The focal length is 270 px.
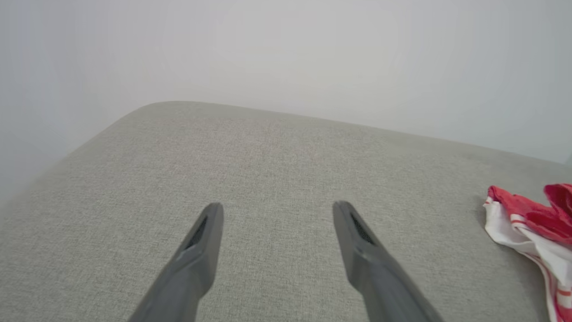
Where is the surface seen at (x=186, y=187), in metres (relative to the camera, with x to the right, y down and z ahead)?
(-0.105, 0.028, 0.285)

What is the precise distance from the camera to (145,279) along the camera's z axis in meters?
0.196

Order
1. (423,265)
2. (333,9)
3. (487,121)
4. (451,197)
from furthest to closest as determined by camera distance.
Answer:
1. (487,121)
2. (333,9)
3. (451,197)
4. (423,265)

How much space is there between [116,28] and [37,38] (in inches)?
7.80

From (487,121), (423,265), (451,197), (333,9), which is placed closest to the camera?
(423,265)

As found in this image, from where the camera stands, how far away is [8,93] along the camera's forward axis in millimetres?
673

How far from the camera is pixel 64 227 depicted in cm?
22.8

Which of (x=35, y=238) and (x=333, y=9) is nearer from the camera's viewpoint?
(x=35, y=238)

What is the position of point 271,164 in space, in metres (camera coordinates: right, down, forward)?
(-0.018, 0.004, 0.338)

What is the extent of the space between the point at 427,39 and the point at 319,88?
9.75 inches

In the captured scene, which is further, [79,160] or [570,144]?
[570,144]

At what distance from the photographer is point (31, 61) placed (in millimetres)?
654

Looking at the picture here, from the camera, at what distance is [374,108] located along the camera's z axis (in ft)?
2.253

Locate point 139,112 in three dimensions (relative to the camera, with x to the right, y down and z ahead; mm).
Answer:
(-254, -83, 475)

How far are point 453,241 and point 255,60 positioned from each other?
21.57 inches

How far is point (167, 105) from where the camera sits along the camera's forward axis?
1.682 ft

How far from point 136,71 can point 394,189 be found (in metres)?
0.659

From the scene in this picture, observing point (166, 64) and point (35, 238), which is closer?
point (35, 238)

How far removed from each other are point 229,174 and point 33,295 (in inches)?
7.73

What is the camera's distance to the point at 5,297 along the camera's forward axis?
6.80 inches

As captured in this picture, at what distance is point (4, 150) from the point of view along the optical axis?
0.722 m

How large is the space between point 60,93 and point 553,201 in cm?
99.9

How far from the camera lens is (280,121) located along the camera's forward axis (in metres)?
0.472
